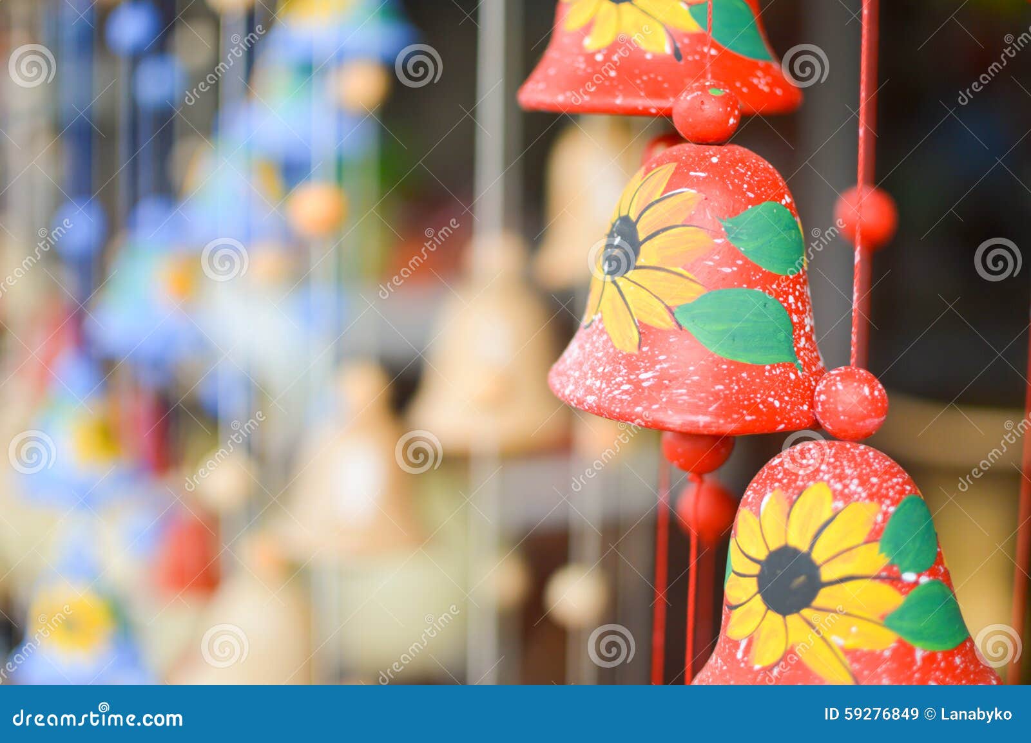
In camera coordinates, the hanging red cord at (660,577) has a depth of 0.528 meters.
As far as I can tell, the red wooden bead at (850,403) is 0.413 meters from the camera.
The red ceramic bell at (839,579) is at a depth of 0.415 meters.
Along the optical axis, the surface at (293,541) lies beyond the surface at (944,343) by 0.115 meters.
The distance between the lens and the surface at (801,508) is 0.419 meters.
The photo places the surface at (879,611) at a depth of 0.414 meters.
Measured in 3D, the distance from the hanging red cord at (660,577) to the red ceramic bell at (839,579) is 0.118 meters.
